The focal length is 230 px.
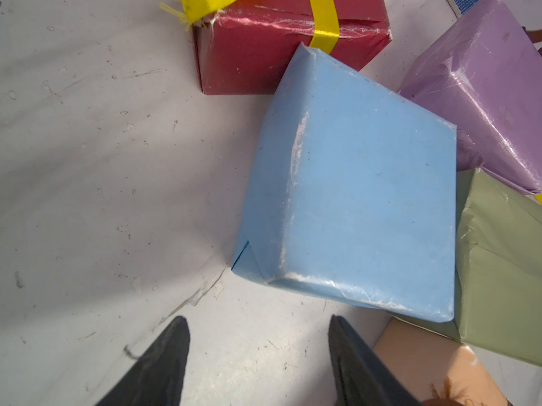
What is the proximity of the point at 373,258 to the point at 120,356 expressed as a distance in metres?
0.17

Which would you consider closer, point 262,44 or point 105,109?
point 262,44

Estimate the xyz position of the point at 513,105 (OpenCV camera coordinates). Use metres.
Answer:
(0.211, -0.080, 0.206)

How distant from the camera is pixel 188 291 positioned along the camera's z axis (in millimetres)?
165

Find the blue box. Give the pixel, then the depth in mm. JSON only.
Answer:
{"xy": [348, 193], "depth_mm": 130}

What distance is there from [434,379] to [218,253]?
171 mm

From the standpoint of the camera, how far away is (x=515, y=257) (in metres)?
0.20

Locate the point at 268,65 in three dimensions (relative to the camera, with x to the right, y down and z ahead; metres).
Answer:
(-0.002, -0.090, 0.158)

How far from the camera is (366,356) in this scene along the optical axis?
7.3 centimetres

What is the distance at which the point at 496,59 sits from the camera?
8.12 inches

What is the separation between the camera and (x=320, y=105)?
0.429 feet

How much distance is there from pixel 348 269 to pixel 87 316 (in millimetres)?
163

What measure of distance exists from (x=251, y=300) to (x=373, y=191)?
0.12m

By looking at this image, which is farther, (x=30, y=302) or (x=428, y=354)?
(x=428, y=354)

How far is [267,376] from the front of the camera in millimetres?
178

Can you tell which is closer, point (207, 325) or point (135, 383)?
point (135, 383)

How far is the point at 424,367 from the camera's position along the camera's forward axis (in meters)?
0.17

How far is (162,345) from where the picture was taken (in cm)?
7.6
